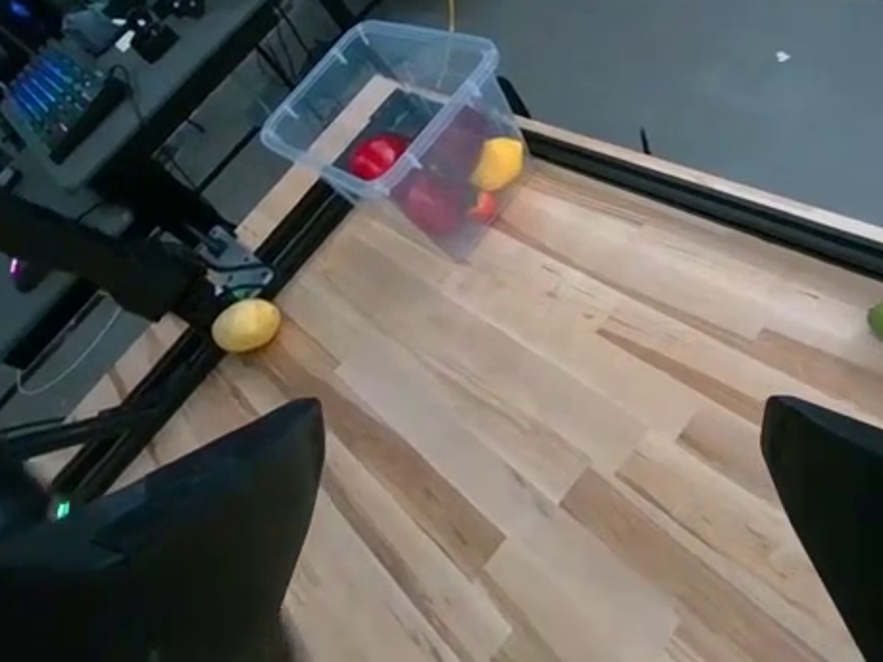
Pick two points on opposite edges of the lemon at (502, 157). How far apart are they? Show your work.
Real size ~ 5.6 cm
Endpoints: (490, 190), (510, 138)
Size in the image = sqrt((510 - 490)**2 + (190 - 138)**2) = 56 px
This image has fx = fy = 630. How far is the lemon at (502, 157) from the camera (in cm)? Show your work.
Depth = focal length * real size / size in the image = 630 * 5.6 / 56 = 63.0 cm
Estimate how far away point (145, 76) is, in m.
0.960
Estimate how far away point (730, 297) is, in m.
0.505
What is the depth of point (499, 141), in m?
0.625
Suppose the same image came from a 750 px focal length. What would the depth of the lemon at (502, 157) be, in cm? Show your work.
Depth = focal length * real size / size in the image = 750 * 5.6 / 56 = 75.0 cm
